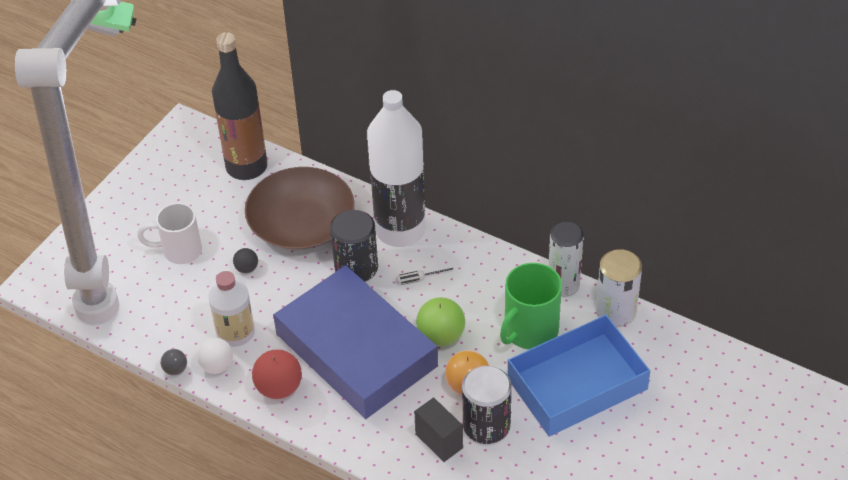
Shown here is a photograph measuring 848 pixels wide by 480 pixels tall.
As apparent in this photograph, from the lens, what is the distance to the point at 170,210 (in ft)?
8.644

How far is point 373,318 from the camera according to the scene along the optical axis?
98.14 inches

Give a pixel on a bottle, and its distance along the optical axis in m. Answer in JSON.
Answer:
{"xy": [397, 173], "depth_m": 2.522}

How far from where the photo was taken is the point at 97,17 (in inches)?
99.98

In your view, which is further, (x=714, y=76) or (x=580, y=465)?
(x=714, y=76)

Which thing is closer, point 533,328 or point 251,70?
point 533,328

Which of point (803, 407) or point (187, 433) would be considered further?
point (187, 433)

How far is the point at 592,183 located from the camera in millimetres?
3007

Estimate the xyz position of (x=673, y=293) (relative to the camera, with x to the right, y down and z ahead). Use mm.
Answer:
(495, 106, 3106)

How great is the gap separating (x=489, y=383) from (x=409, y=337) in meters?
0.187

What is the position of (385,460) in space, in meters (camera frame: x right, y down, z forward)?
(-0.059, 0.336, 2.382)

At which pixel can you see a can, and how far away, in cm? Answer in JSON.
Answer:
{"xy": [486, 404], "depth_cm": 231.4}

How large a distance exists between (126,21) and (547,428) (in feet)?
3.136

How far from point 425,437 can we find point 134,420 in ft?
4.054

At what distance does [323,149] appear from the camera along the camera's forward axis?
3.404 m

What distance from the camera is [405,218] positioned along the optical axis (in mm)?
2608

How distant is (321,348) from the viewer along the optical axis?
2.457m

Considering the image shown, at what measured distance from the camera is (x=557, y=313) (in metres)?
2.474

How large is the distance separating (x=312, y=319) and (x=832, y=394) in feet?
2.705
